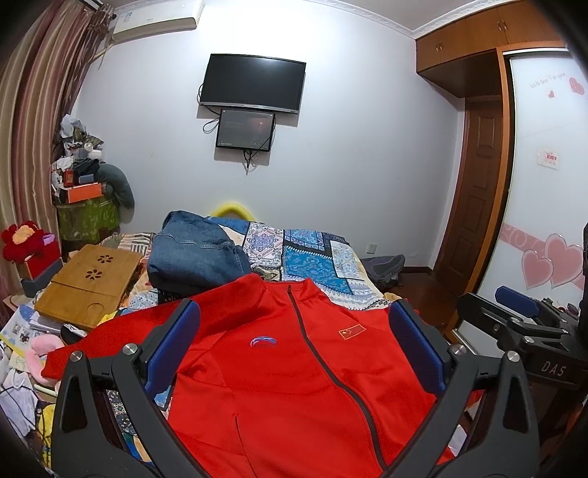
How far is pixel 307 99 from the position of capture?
4.943 ft

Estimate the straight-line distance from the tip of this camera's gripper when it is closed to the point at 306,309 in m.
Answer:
0.472

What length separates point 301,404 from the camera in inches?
10.34

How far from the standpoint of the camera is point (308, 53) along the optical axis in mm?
1370

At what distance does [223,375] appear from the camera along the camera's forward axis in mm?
329

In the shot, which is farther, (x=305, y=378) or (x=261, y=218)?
(x=261, y=218)

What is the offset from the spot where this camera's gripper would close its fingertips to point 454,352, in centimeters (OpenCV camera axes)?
(6.4, 1.2, -6.6)

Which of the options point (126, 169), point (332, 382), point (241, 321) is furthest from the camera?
point (126, 169)

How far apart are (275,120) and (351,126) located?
1.970 ft

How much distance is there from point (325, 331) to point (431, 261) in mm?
2249

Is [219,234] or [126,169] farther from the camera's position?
[126,169]

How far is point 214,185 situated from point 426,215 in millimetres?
1993

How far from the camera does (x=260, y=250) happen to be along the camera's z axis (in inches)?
35.27

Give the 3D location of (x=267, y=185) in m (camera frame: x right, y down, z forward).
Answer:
(-0.210, -0.375, 1.681)

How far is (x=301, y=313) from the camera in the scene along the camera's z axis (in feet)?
1.813

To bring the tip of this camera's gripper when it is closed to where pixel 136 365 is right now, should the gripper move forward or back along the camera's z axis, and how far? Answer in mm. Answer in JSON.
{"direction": "back", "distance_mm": 70}

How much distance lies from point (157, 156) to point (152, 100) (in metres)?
0.480

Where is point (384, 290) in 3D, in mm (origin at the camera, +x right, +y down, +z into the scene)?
(739, 458, 1734)

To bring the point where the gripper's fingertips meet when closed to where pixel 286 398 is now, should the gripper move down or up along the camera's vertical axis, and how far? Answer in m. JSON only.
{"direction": "down", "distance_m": 0.209}

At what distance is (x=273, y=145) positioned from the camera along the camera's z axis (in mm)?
1588

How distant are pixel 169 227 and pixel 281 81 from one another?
1.423m

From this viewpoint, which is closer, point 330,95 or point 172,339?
point 172,339

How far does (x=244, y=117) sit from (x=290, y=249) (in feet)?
3.506

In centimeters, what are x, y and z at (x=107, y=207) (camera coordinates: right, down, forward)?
(-143.2, -20.9, 127.2)

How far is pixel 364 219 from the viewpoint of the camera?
6.271ft

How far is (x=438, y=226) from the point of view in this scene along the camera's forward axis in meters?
2.089

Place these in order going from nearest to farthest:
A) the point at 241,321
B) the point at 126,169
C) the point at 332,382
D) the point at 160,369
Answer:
the point at 160,369
the point at 332,382
the point at 241,321
the point at 126,169
